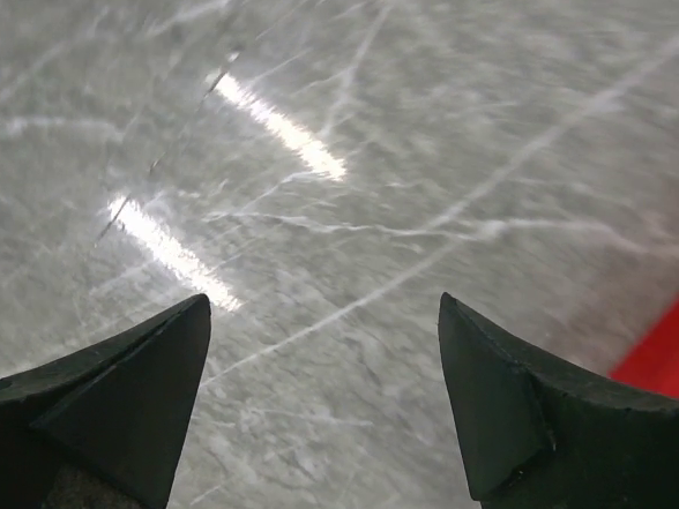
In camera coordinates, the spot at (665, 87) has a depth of 31 centimetres.
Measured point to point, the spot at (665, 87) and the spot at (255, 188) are 30 centimetres apart.
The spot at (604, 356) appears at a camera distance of 32 centimetres.
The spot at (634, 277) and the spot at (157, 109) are 37 centimetres apart.
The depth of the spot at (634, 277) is 32 centimetres.
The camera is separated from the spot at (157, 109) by 35 centimetres.
